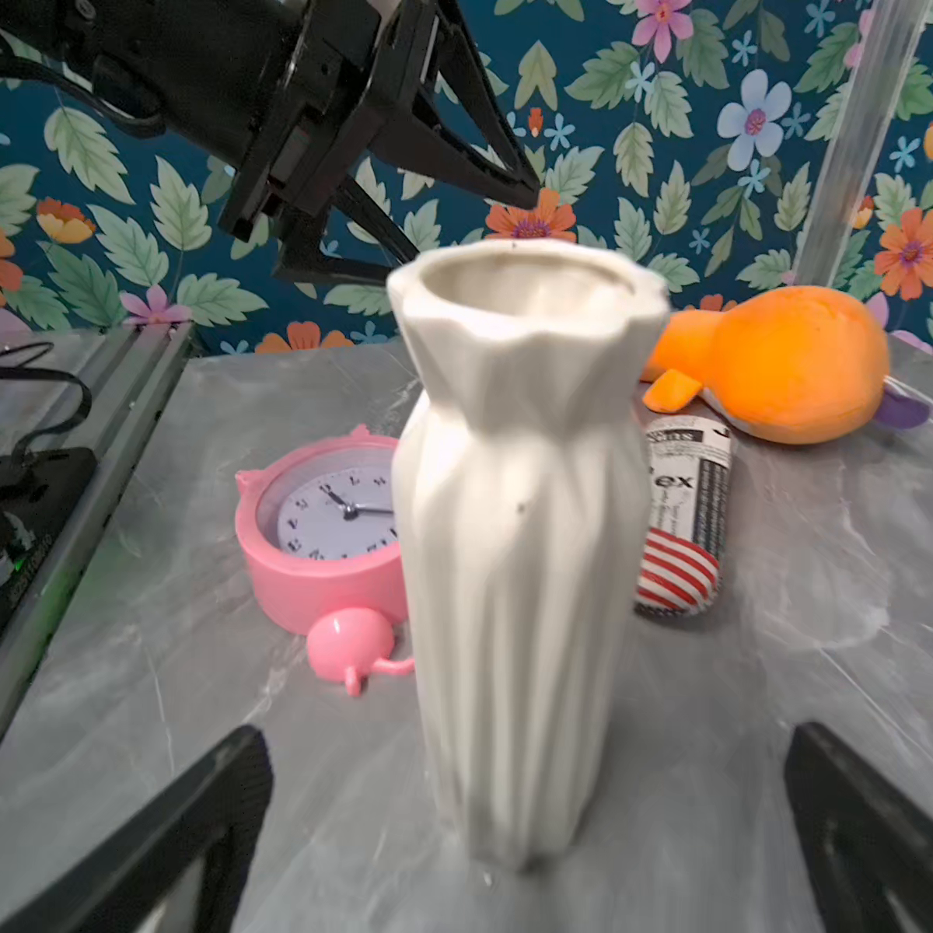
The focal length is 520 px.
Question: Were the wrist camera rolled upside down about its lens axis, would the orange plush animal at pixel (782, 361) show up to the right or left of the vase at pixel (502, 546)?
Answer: Left.

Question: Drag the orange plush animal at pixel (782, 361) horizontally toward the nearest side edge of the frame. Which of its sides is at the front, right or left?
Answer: Right.

